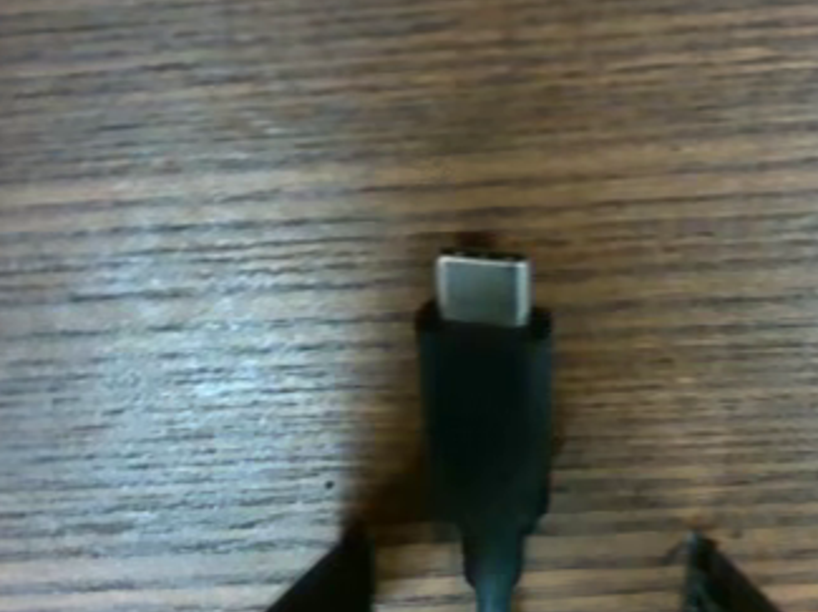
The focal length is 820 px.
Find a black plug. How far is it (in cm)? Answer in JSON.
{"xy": [481, 328], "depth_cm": 7.6}
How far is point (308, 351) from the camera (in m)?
0.080
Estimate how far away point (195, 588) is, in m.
0.098
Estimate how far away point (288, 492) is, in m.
0.090
